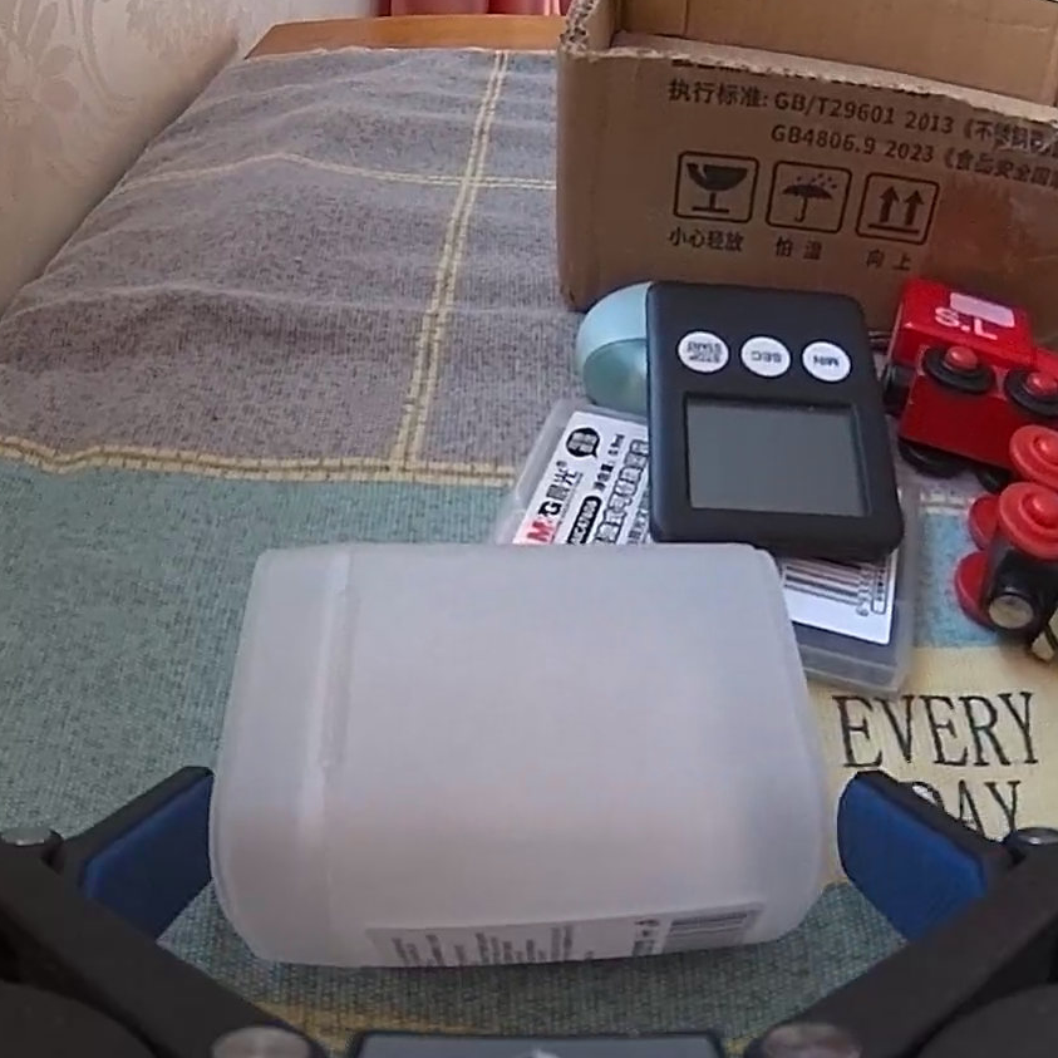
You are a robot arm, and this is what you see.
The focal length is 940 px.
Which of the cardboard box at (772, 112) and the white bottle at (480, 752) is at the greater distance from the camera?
the cardboard box

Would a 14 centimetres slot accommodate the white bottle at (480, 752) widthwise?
yes

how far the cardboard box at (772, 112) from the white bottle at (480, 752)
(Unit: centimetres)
approx. 16.9 centimetres

